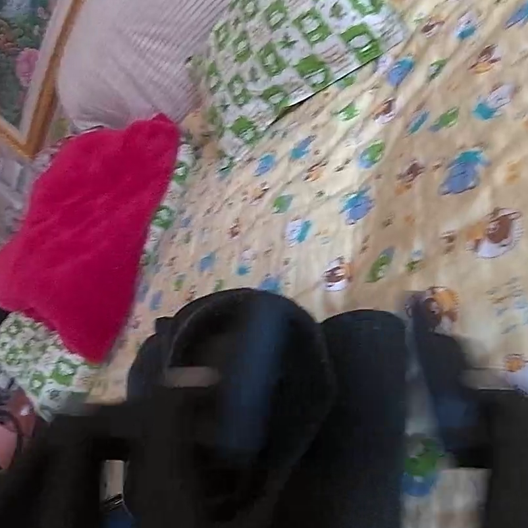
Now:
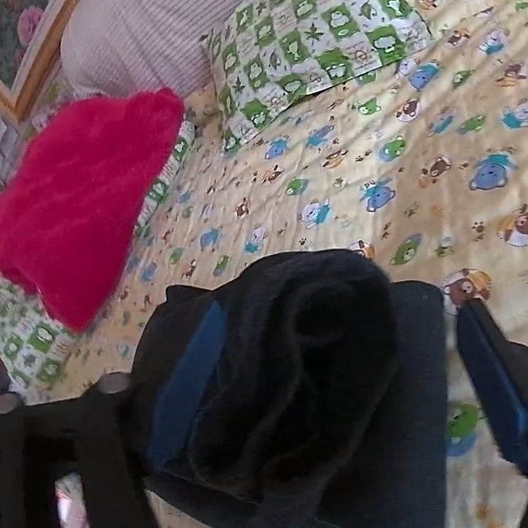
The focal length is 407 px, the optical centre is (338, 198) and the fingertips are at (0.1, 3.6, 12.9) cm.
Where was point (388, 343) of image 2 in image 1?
[317, 372]
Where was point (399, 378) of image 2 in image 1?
[345, 411]
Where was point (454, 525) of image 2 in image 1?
out of view
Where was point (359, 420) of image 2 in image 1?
[293, 452]
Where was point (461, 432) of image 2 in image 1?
[423, 471]
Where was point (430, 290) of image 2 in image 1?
[385, 318]
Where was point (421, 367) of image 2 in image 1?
[372, 399]
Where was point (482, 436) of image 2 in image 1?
[444, 477]
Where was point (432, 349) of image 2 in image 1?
[385, 380]
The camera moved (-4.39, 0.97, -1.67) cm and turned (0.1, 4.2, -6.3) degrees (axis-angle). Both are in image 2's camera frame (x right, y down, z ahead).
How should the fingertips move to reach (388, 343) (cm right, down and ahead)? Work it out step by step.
Same point in image 1: (317, 372)
Lens distortion: noticeable, but triangulation still works here
Without the rotation = (317, 372) rotated by (-0.1, -4.2, 6.3) degrees = (268, 369)
Shift in x = 268 - 388 = -120 px
Pixels from centre = 268 - 338 = -70 px
Depth = (focal length * move right - pixels from centre * move ahead) / shift = (407 * (-4.39) - (-70) * (-1.67)) / (-120) = (-1786.73 - 116.9) / (-120) = -1903.63 / (-120) = 15.9 cm
Right of the camera ≈ 2.1 cm
Down from the camera ≈ 6.0 cm
Offset = (right, down, depth) - fingertips = (2.1, 6.0, 15.9) - (0.1, 3.6, 12.9) = (2.0, 2.4, 3.0) cm
If I closed now, would that point be between the fingertips? no
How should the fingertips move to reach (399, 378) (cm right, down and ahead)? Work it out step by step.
Same point in image 1: (345, 411)
Lens distortion: too large to triangulate
Depth ≈ 15.5 cm
Right of the camera ≈ 2.6 cm
Down from the camera ≈ 7.5 cm
Offset = (right, down, depth) - fingertips = (2.6, 7.5, 15.5) - (0.1, 3.6, 12.9) = (2.5, 3.9, 2.6) cm
If I closed now, would that point be between the fingertips? no
